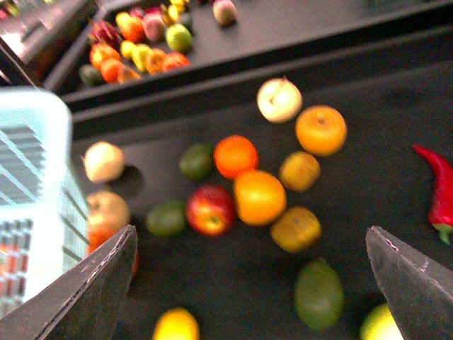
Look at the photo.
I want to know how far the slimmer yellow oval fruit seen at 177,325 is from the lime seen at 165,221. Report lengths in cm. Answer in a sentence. As the crow flies, the slimmer yellow oval fruit seen at 177,325 to the lime seen at 165,221 is 16.1 centimeters.
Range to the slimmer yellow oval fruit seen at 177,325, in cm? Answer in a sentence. The slimmer yellow oval fruit seen at 177,325 sits 35.2 centimeters from the camera.
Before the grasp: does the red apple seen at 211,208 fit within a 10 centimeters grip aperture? yes
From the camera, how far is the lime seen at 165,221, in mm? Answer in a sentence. In this image, the depth of the lime seen at 165,221 is roughly 460 millimeters.
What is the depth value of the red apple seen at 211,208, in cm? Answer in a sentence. Measured from the camera, the red apple seen at 211,208 is 42.7 centimeters away.
